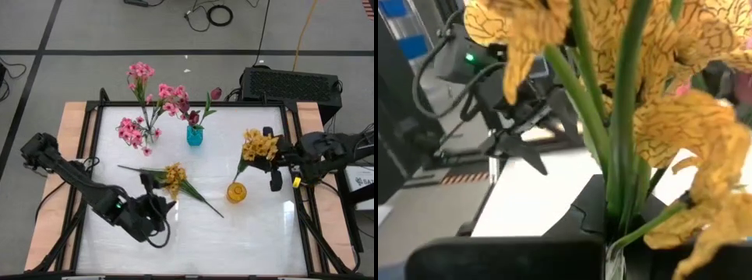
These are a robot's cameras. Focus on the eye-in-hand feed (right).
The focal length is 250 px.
Measured from the camera, the spot at pixel (657,129) is 6.7cm away.
Measured from the camera, the spot at pixel (390,42) is 257.8cm away.
Measured from the camera, the spot at pixel (410,164) is 258.5cm away.
